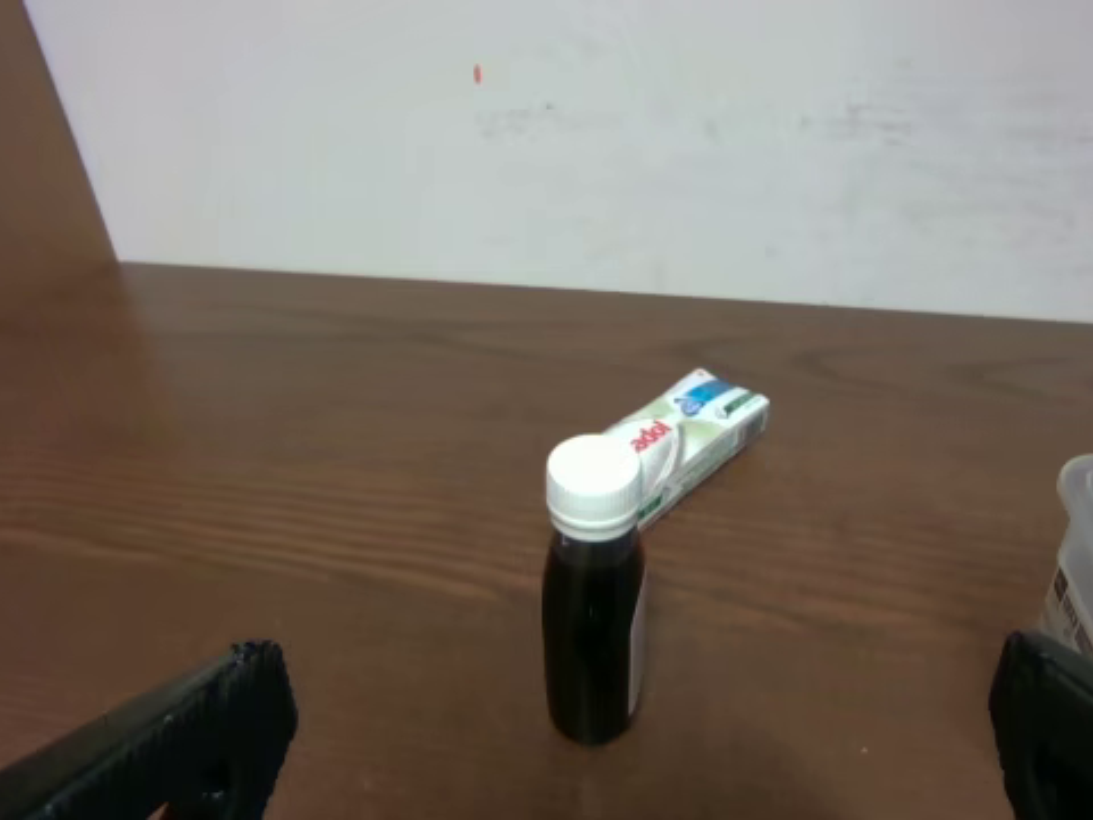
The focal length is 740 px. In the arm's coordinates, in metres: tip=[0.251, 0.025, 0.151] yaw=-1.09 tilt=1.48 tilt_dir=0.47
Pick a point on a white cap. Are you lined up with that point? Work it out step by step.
White cap: at (590, 463)
Going straight down, the gripper lands: below the picture
Offset right in the picture: about -0.008 m
Offset up in the picture: about 0.126 m
Picture right, in the arm's axes = (cos(yaw), sin(yaw)) = (cos(-1.09), sin(-1.09)) = (0.462, -0.887)
Picture up, in the arm's axes = (-sin(yaw), cos(yaw)) = (0.887, 0.462)
Move = offset right * picture right + offset up * picture up = -0.008 * (0.462, -0.887) + 0.126 * (0.887, 0.462) = (0.108, 0.065) m
Target = tip + move = (0.251, 0.025) + (0.108, 0.065) = (0.359, 0.090) m
Length of the move = sqrt(0.108^2 + 0.065^2) = 0.126 m
Lined up (within 0.02 m)? 0.126 >= 0.02, so no
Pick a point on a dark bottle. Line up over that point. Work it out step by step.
Dark bottle: at (597, 554)
Going straight down, the gripper lands: below the picture
Offset right in the picture: about -0.005 m
Offset up in the picture: about 0.112 m
Picture right, in the arm's axes = (cos(yaw), sin(yaw)) = (cos(-1.09), sin(-1.09)) = (0.462, -0.887)
Picture up, in the arm's axes = (-sin(yaw), cos(yaw)) = (0.887, 0.462)
Move = offset right * picture right + offset up * picture up = -0.005 * (0.462, -0.887) + 0.112 * (0.887, 0.462) = (0.097, 0.056) m
Target = tip + move = (0.251, 0.025) + (0.097, 0.056) = (0.348, 0.081) m
Length of the move = sqrt(0.097^2 + 0.056^2) = 0.112 m
Already lined up (within 0.02 m)? 0.112 >= 0.02, so no
